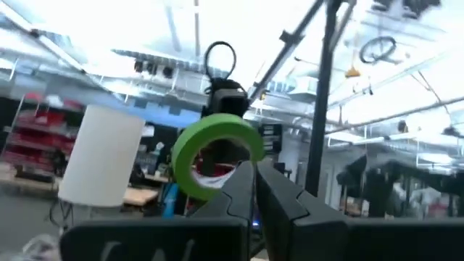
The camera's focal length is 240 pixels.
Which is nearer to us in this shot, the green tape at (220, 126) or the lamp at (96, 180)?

The green tape.

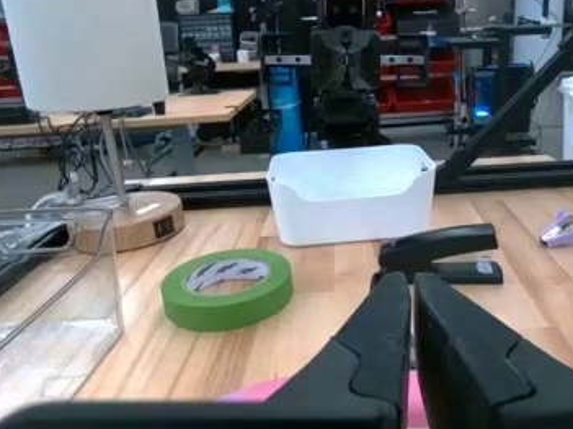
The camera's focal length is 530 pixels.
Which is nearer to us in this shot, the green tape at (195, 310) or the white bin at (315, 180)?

The green tape.

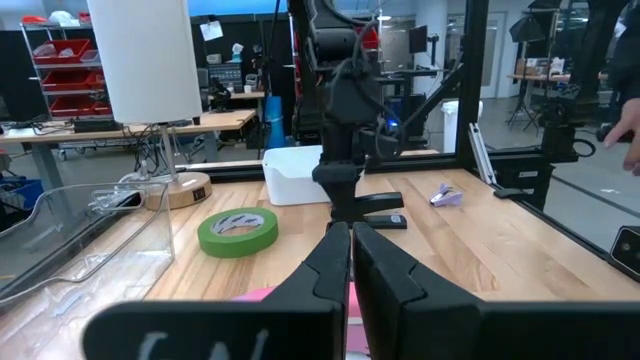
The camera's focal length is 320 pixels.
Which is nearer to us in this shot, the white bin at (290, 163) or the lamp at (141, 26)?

The lamp.

